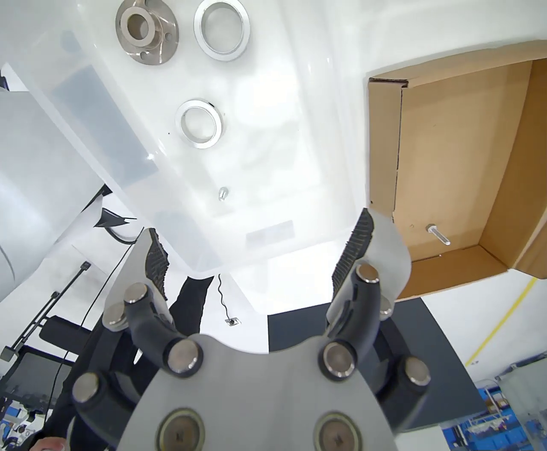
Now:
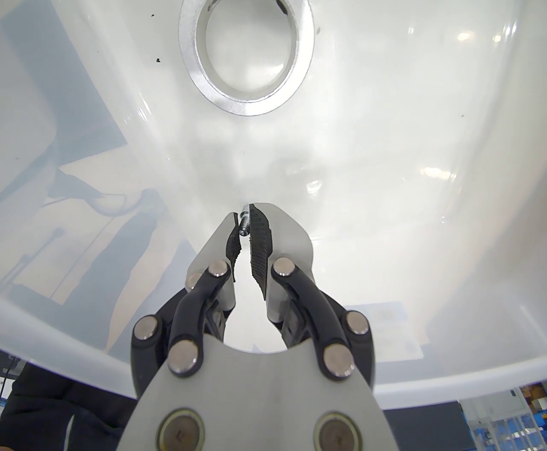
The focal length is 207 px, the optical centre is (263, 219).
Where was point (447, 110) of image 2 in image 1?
[293, 128]
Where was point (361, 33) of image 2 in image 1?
[242, 108]
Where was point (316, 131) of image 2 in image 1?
[238, 148]
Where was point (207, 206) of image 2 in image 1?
[198, 192]
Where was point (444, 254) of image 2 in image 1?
[342, 204]
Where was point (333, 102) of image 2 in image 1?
[241, 134]
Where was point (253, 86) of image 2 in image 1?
[207, 134]
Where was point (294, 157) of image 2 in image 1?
[233, 160]
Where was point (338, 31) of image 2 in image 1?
[233, 110]
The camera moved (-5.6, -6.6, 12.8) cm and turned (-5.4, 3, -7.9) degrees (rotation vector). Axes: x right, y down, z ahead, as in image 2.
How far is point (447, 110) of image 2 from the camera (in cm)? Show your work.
In image 1: (293, 128)
Lens distortion: too large to triangulate
Depth ~ 9.6 cm
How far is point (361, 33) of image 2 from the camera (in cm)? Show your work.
In image 1: (242, 108)
Lens distortion: too large to triangulate
Depth ~ 7.8 cm
